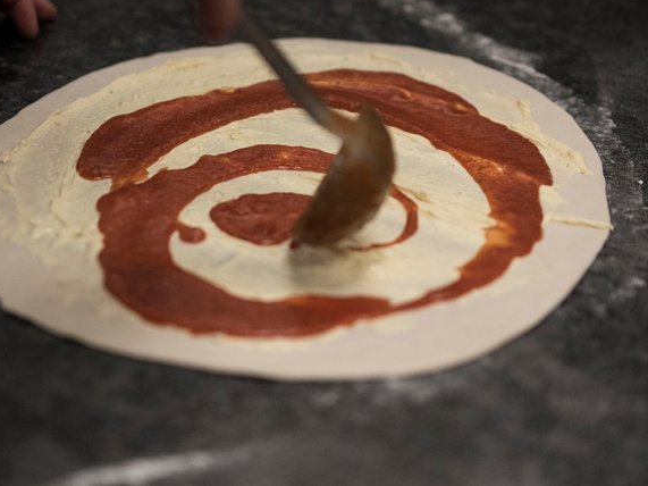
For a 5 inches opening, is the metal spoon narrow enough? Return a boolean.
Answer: True
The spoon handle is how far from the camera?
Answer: 26.7 inches
